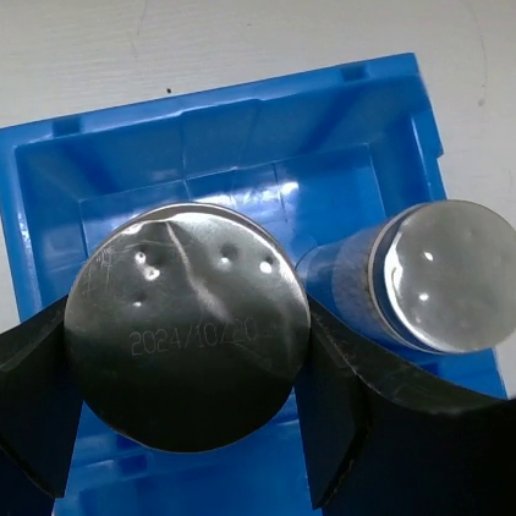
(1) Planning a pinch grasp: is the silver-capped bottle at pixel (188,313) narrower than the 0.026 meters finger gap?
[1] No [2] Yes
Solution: [1]
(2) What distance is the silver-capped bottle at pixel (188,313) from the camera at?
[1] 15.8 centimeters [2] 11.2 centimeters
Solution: [2]
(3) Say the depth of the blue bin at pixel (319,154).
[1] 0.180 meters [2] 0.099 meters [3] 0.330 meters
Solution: [3]
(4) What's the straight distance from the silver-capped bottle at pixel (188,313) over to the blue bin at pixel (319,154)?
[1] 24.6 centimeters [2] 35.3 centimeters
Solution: [1]
